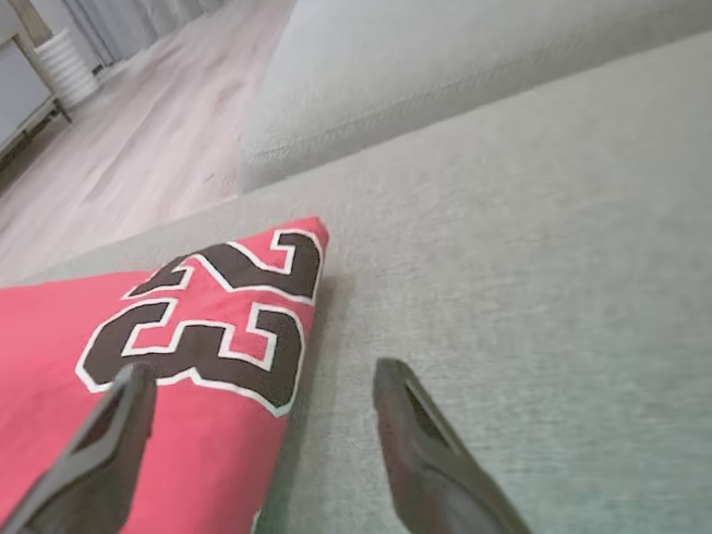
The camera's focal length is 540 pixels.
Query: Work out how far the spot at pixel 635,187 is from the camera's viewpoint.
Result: 21.3 cm.
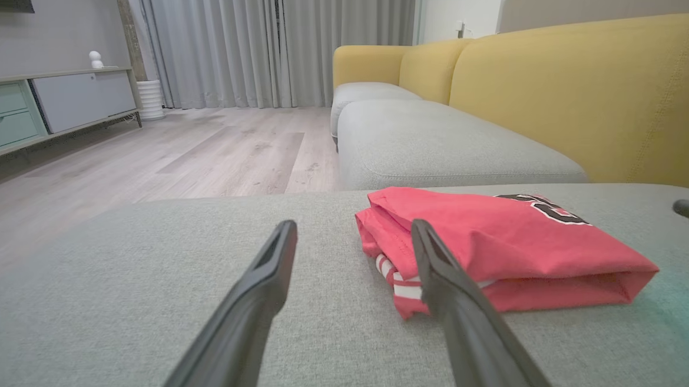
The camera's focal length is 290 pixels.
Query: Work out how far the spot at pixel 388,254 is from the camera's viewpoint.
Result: 20.2 cm.
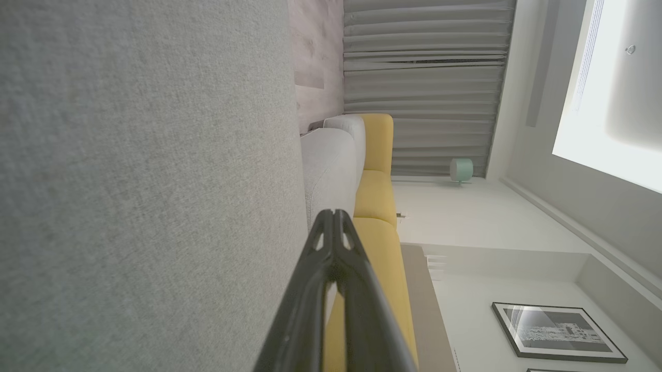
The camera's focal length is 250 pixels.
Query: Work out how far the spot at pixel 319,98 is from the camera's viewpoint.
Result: 207.2 cm.
